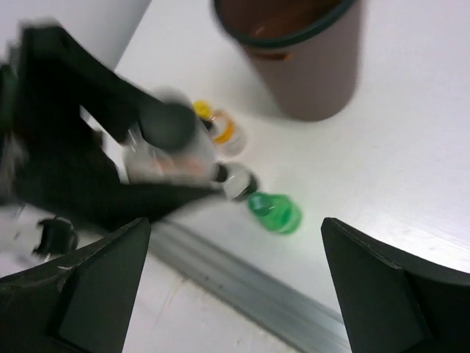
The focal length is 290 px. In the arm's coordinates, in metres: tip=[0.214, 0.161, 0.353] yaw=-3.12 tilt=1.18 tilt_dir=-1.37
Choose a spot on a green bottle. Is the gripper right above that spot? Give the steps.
Green bottle: at (276, 212)
Going straight down, the gripper lands at: (324, 252)
Gap right in the picture ≈ -0.044 m
Gap up in the picture ≈ 0.048 m
Picture right, in the arm's axes = (cos(yaw), sin(yaw)) = (cos(-3.12), sin(-3.12)) = (-1.000, -0.022)
Picture up, in the arm's axes = (-sin(yaw), cos(yaw)) = (0.022, -1.000)
Move = gap right × picture right + gap up × picture up = -0.044 × (-1.000, -0.022) + 0.048 × (0.022, -1.000) = (0.045, -0.047) m
New position = tip + move = (0.214, 0.161) + (0.045, -0.047) = (0.259, 0.114) m
Distance to move = √(0.045² + (-0.047)²) = 0.065 m
Lined up (within 0.02 m)? 0.065 ≥ 0.02, so no
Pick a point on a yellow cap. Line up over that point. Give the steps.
Yellow cap: at (203, 108)
Going straight down, the gripper lands at: (324, 252)
Gap right in the picture ≈ -0.152 m
Gap up in the picture ≈ 0.221 m
Picture right, in the arm's axes = (cos(yaw), sin(yaw)) = (cos(-3.12), sin(-3.12)) = (-1.000, -0.022)
Picture up, in the arm's axes = (-sin(yaw), cos(yaw)) = (0.022, -1.000)
Move = gap right × picture right + gap up × picture up = -0.152 × (-1.000, -0.022) + 0.221 × (0.022, -1.000) = (0.157, -0.218) m
New position = tip + move = (0.214, 0.161) + (0.157, -0.218) = (0.371, -0.057) m
Distance to move = √(0.157² + (-0.218)²) = 0.269 m
Lined up to begin with (within 0.02 m)? 0.269 ≥ 0.02, so no
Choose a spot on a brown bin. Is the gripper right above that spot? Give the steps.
Brown bin: at (301, 43)
Going straight down, the gripper lands at: (324, 252)
Gap right in the picture ≈ 0.023 m (measured parallel to the ground, though from here the point appears left of the landing spot)
Gap up in the picture ≈ 0.214 m
Picture right, in the arm's axes = (cos(yaw), sin(yaw)) = (cos(-3.12), sin(-3.12)) = (-1.000, -0.022)
Picture up, in the arm's axes = (-sin(yaw), cos(yaw)) = (0.022, -1.000)
Move = gap right × picture right + gap up × picture up = 0.023 × (-1.000, -0.022) + 0.214 × (0.022, -1.000) = (-0.018, -0.215) m
New position = tip + move = (0.214, 0.161) + (-0.018, -0.215) = (0.196, -0.054) m
Distance to move = √((-0.018)² + (-0.215)²) = 0.216 m
Lined up (within 0.02 m)? 0.216 ≥ 0.02, so no
